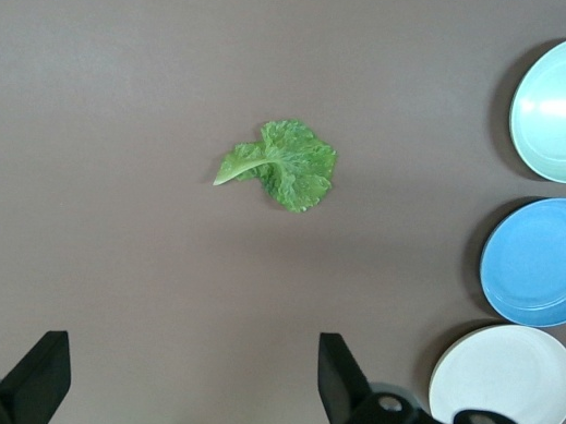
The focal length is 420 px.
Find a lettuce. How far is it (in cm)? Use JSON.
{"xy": [280, 161], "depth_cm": 59.0}
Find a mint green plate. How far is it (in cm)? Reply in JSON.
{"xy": [544, 111], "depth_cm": 58.0}
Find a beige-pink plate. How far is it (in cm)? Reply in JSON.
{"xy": [501, 385], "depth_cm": 66.5}
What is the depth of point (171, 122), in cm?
59.3
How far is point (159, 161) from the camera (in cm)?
60.4
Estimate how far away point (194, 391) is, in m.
0.67
